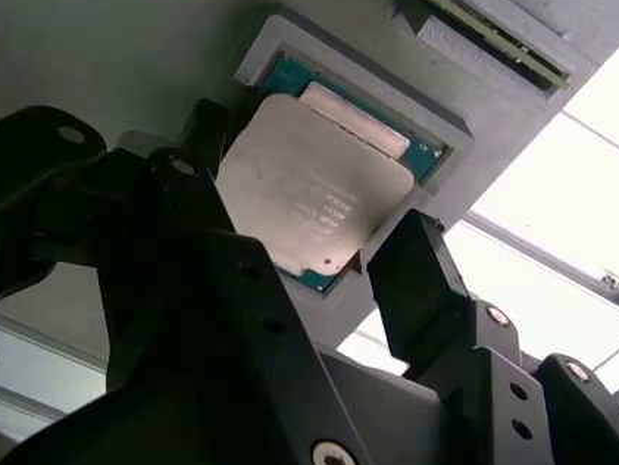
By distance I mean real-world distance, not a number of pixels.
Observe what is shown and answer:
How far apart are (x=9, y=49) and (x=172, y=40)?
42 millimetres

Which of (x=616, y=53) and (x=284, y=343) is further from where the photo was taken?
(x=616, y=53)

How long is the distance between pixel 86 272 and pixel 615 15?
159 mm

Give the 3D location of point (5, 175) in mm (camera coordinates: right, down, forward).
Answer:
(-47, -9, 87)

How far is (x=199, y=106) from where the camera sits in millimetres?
143

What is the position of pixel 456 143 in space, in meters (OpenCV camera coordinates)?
(0.035, -0.021, 0.141)

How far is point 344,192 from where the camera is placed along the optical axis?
0.145m

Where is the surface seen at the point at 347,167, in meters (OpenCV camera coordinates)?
(0.009, -0.016, 0.141)

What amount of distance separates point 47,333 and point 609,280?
0.605ft

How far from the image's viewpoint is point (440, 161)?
0.144 metres

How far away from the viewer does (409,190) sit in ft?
0.485

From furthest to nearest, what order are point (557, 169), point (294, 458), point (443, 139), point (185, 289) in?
point (557, 169), point (443, 139), point (185, 289), point (294, 458)

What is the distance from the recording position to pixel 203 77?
14.4 cm

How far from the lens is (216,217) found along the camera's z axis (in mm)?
104

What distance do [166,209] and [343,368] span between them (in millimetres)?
39

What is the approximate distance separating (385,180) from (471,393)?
0.201 ft

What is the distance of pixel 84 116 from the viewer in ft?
0.491

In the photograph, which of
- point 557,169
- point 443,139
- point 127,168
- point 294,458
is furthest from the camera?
point 557,169

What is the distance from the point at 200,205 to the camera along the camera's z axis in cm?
10.4

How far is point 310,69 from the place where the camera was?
0.433 ft

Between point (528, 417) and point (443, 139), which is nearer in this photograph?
point (528, 417)

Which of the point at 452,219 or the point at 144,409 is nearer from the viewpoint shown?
the point at 144,409

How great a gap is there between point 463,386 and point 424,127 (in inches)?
2.52
